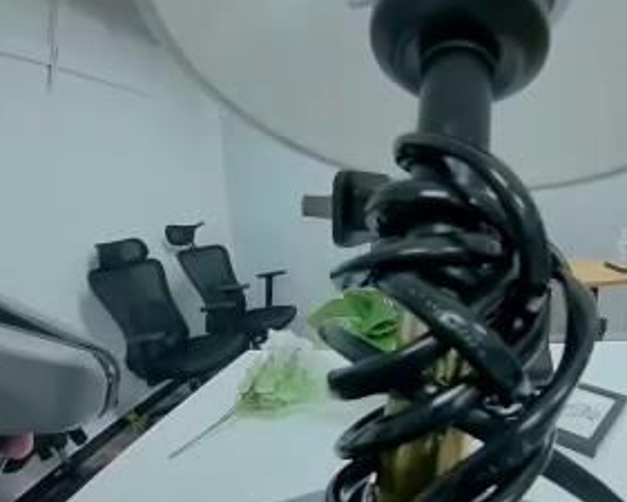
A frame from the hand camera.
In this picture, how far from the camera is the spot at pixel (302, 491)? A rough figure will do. 1 ft.
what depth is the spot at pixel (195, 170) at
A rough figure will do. 9 ft.
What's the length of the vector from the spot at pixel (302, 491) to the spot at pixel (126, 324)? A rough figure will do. 6 ft.
